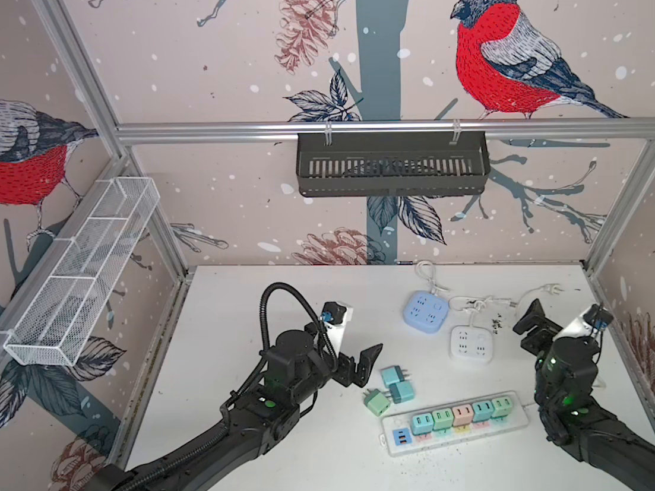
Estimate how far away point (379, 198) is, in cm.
111.8
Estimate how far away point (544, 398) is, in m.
0.690
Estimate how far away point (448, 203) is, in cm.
113.1
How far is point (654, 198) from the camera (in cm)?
102.0
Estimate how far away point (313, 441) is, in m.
0.904
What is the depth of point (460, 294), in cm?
116.1
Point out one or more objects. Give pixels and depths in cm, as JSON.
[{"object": "blue square power socket", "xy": [423, 310], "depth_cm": 108.9}, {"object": "blue socket white cable", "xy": [433, 286], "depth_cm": 116.5}]
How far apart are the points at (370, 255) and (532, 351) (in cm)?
59.9
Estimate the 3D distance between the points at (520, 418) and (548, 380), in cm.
28.1
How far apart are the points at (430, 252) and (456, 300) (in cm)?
17.9
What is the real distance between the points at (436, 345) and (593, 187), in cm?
55.6
